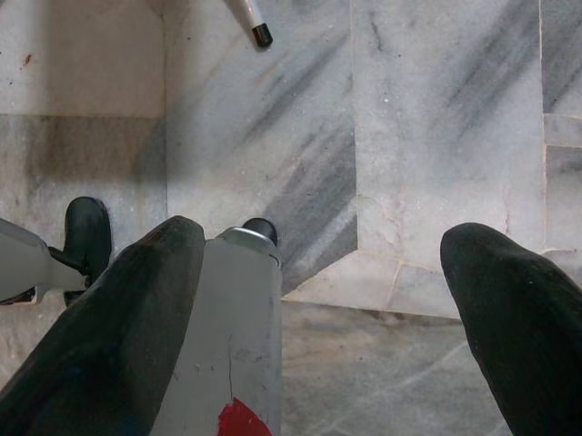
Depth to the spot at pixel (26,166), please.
622 millimeters, roughly.

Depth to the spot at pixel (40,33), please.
618 millimeters, roughly.

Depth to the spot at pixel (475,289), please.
83 millimeters, roughly.

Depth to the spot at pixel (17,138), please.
621 millimeters, roughly.

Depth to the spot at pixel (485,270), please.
79 millimeters, roughly.

